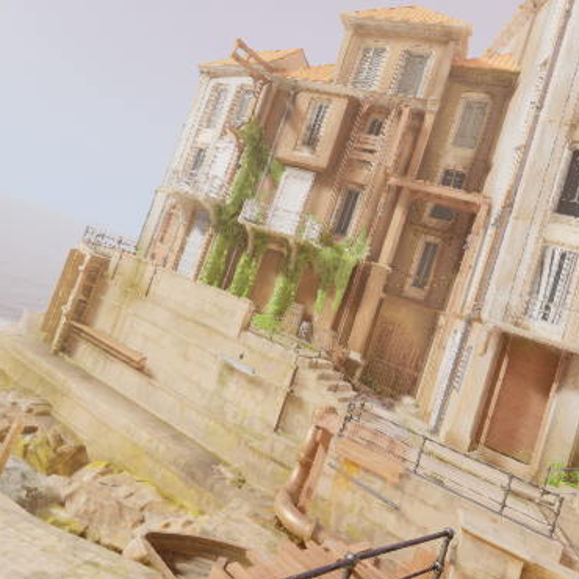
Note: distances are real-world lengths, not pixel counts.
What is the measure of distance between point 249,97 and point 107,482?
20831mm

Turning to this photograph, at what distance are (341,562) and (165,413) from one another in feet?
57.4

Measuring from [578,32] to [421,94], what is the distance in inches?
269

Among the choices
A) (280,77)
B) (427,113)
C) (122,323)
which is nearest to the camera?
(122,323)

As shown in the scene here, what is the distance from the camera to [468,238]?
24.9m

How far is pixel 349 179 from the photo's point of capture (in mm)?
25332

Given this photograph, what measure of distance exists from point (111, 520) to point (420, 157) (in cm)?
1962

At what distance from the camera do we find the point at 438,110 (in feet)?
85.1

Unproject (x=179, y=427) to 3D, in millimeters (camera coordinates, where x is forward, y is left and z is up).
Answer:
(20162, 4413, -5271)

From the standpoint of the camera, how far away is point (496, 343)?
19.3 meters

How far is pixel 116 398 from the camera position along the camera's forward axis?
68.9ft

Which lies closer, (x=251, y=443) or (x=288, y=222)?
(x=251, y=443)

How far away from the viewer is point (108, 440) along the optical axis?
1930cm

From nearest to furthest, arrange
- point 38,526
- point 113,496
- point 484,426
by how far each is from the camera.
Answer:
point 38,526 → point 113,496 → point 484,426

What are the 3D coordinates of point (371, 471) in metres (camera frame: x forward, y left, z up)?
(14.57, -2.00, -4.63)

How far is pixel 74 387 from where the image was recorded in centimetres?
2061

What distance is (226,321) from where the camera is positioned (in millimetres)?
20508

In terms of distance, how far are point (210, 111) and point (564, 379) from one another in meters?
22.1

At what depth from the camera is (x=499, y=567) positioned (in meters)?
5.74

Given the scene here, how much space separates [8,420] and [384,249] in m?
17.7

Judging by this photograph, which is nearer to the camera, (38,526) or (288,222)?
(38,526)

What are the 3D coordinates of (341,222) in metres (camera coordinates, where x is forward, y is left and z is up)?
(25.74, -2.52, 3.49)

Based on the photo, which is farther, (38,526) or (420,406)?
(420,406)
